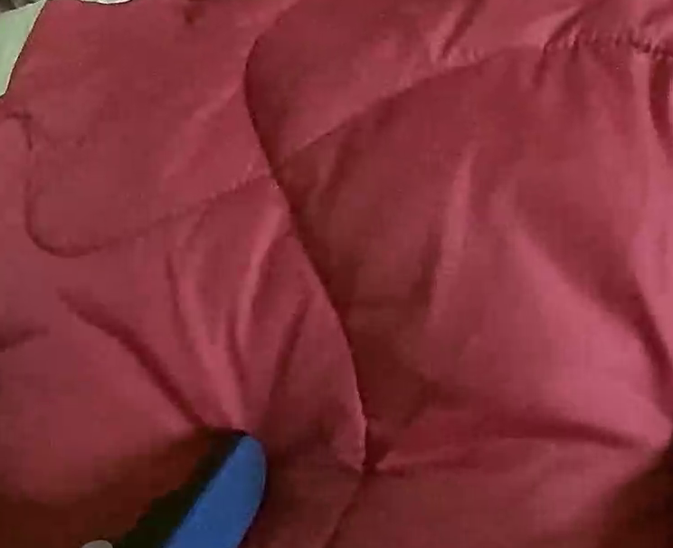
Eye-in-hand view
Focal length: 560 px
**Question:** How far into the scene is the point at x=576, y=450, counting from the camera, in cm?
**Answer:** It's about 9.0 cm away.

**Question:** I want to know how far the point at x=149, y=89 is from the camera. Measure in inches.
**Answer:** Maybe 6.9 in.

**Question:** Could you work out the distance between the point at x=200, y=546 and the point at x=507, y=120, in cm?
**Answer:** They're about 10.3 cm apart.

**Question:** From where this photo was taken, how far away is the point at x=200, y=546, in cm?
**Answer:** 8.5 cm, roughly.

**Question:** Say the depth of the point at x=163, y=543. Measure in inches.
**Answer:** It's about 3.1 in away.

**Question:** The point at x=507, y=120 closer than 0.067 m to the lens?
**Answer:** no

